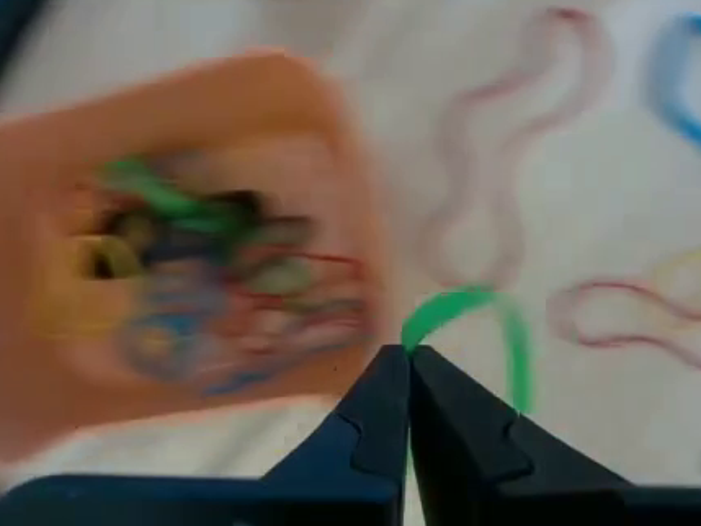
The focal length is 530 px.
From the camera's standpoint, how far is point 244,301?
27.9 centimetres

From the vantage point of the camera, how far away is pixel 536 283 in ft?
0.862

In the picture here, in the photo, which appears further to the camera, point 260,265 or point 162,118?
point 260,265

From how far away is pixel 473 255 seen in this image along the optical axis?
0.872 ft

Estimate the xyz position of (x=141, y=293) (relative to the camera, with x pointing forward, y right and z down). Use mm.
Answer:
(281, -113, 16)

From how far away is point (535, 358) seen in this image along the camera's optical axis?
0.265m

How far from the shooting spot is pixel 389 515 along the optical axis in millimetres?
37

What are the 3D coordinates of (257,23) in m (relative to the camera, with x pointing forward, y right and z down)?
(0.273, -0.048, -0.123)

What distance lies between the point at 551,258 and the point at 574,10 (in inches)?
4.63

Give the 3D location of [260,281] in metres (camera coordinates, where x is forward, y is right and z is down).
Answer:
(0.277, -0.047, 0.010)

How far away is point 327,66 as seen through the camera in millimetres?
270

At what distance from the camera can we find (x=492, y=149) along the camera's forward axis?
0.262 meters

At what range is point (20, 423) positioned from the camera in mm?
243

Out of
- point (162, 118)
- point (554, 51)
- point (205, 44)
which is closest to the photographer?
point (162, 118)

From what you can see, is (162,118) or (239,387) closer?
(162,118)

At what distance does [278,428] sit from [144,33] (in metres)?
0.224

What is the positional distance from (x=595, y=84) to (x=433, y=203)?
93 mm

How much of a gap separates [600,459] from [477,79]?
199mm

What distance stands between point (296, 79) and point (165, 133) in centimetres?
8.1

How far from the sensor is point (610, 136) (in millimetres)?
254

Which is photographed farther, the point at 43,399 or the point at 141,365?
the point at 141,365

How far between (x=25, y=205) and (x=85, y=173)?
1.47 inches

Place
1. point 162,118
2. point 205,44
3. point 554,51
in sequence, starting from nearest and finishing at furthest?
point 162,118, point 554,51, point 205,44
